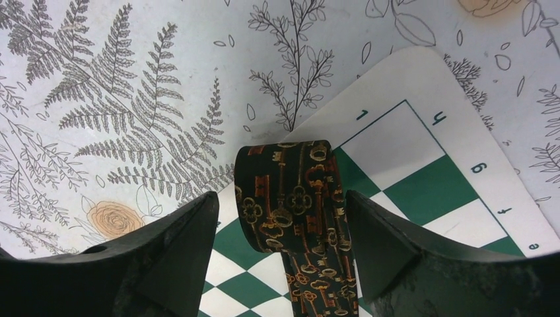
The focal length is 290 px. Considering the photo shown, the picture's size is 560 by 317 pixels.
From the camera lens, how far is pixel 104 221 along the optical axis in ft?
0.637

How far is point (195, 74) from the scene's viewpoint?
0.134m

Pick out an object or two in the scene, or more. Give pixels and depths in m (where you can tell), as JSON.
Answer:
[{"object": "chessboard", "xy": [422, 166], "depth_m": 0.147}, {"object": "dark key-patterned tie", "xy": [285, 179]}]

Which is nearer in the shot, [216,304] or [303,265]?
[303,265]

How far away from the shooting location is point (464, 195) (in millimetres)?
154

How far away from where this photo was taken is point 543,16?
0.109 metres

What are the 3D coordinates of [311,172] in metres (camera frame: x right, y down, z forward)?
(0.012, 0.005, 0.119)

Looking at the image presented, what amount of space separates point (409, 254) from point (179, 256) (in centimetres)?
6.9

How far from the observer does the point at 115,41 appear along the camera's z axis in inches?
5.06

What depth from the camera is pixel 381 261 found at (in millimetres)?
93

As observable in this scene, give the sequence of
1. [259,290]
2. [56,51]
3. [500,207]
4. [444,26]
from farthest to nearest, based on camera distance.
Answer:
[259,290], [500,207], [56,51], [444,26]

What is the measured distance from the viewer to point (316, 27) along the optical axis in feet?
0.387

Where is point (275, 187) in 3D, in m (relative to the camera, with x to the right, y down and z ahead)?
(-0.003, 0.011, 0.122)

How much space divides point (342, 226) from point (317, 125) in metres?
0.065

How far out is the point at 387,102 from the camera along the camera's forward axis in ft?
0.429

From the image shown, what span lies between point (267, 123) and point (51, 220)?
0.575ft

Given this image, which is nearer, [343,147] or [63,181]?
[343,147]
